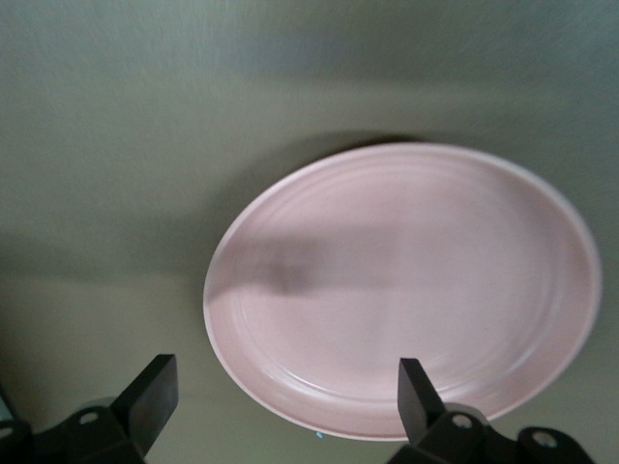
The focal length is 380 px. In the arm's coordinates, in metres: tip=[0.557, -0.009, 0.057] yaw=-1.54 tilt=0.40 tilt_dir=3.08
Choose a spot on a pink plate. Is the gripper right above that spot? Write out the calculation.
Pink plate: pixel (406, 290)
Spot straight below the gripper: (298, 295)
Error right in the picture: about 0.062 m
Error up in the picture: about 0.004 m
Picture right, in the arm's axes = (cos(yaw), sin(yaw)) = (cos(-1.54), sin(-1.54)) = (0.031, -1.000)
Picture up, in the arm's axes = (-sin(yaw), cos(yaw)) = (1.000, 0.031)
Move = error right * picture right + error up * picture up = 0.062 * (0.031, -1.000) + 0.004 * (1.000, 0.031) = (0.006, -0.062) m
Target = tip + move = (0.557, -0.009) + (0.006, -0.062) = (0.563, -0.071) m
Length of the move = sqrt(0.006^2 + (-0.062)^2) = 0.062 m
Lined up (within 0.02 m)? 0.062 >= 0.02, so no
